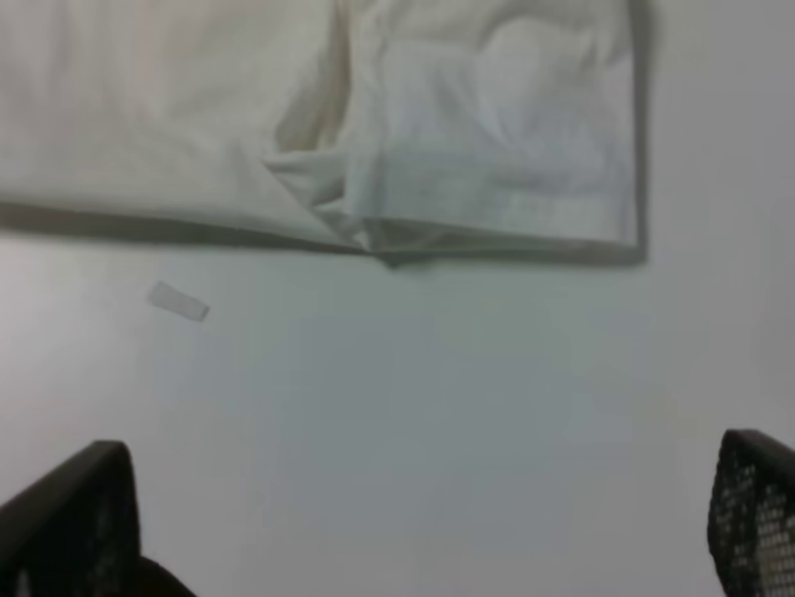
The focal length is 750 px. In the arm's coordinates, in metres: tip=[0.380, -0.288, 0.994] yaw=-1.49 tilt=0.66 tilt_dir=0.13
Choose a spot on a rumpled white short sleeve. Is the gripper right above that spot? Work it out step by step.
Rumpled white short sleeve: at (372, 112)
Spot straight below the gripper: (408, 497)
Gap right in the picture ≈ -0.017 m
Gap up in the picture ≈ 0.177 m
Picture right, in the arm's axes = (cos(yaw), sin(yaw)) = (cos(-1.49), sin(-1.49)) = (0.081, -0.997)
Picture up, in the arm's axes = (-sin(yaw), cos(yaw)) = (0.997, 0.081)
Move = gap right * picture right + gap up * picture up = -0.017 * (0.081, -0.997) + 0.177 * (0.997, 0.081) = (0.175, 0.031) m
Target = tip + move = (0.380, -0.288) + (0.175, 0.031) = (0.555, -0.257) m
Length of the move = sqrt(0.175^2 + 0.031^2) = 0.178 m
Lined up (within 0.02 m)? 0.178 >= 0.02, so no
